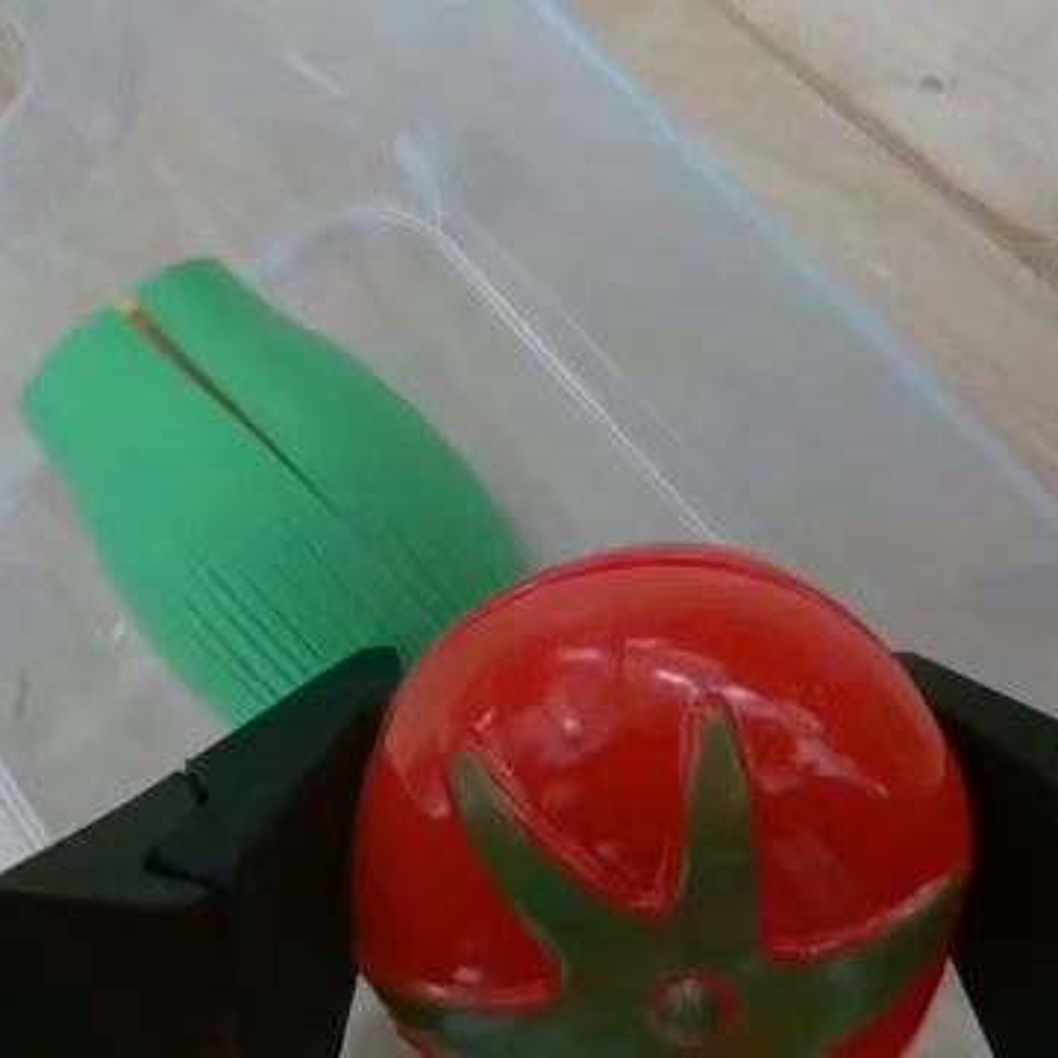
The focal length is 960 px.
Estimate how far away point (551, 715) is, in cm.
7.0
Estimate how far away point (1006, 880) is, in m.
0.08
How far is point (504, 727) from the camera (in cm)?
7.0
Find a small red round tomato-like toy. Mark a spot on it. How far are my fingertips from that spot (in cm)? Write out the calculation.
Where the fingertips would meet: pixel (657, 704), depth ≈ 11.0 cm
Small red round tomato-like toy: pixel (662, 853), depth ≈ 6.7 cm
Forward = object depth - fingertip depth = 6.7 - 11.0 = -4.3 cm
Right of the fingertips ≈ -0.4 cm
Down from the fingertips ≈ 0.3 cm
Distance = √(forward² + right² + down²) = √((-4.3)² + (-0.4)² + 0.3²) = 4.3 cm
